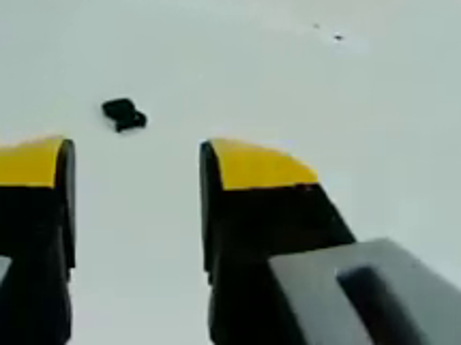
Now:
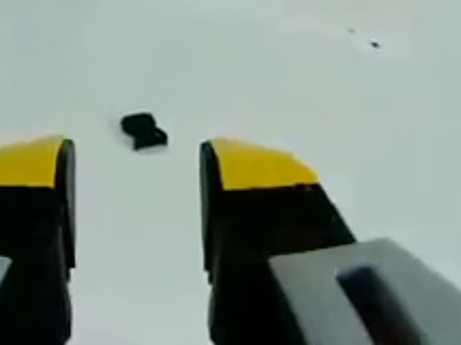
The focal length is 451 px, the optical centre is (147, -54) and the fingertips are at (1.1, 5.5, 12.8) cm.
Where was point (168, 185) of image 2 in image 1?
[162, 176]
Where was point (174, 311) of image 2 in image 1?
[172, 309]
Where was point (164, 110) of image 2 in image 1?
[142, 95]
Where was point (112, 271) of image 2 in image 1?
[110, 269]
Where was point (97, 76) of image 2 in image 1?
[77, 71]
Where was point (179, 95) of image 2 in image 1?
[160, 87]
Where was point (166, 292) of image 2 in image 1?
[164, 290]
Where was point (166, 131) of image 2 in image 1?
[145, 114]
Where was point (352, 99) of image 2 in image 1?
[328, 91]
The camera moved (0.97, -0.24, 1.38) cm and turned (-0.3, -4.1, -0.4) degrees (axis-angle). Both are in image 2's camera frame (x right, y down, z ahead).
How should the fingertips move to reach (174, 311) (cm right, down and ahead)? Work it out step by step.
Same point in image 1: (172, 309)
Lens distortion: too large to triangulate
Depth: about 13.6 cm
Right of the camera: about 1.1 cm
Down from the camera: about 14.7 cm
Offset = (right, down, depth) - fingertips = (1.1, 14.7, 13.6) - (1.1, 5.5, 12.8) = (0.0, 9.2, 0.8) cm
Would the fingertips close on that exact spot? no
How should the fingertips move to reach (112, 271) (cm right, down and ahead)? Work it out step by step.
Same point in image 1: (110, 269)
Lens distortion: large, but it has little effect on this depth
Corrected for the turn = (110, 269) rotated by (0.3, 4.1, 0.4) degrees = (140, 264)
Disparity in x = 140 - 112 = 28 px
Pixels from centre = 140 - 147 = -7 px
Depth = (focal length * move right - pixels from centre * move ahead) / disparity = (451 * 0.97 - (-7) * 1.38) / 28 = (437.47 - (-9.66)) / 28 = 447.13 / 28 = 16.0 cm
Right of the camera: about -1.5 cm
Down from the camera: about 14.3 cm
Offset = (right, down, depth) - fingertips = (-1.5, 14.3, 16.0) - (1.1, 5.5, 12.8) = (-2.6, 8.8, 3.2) cm
Would the fingertips close on that exact spot? no
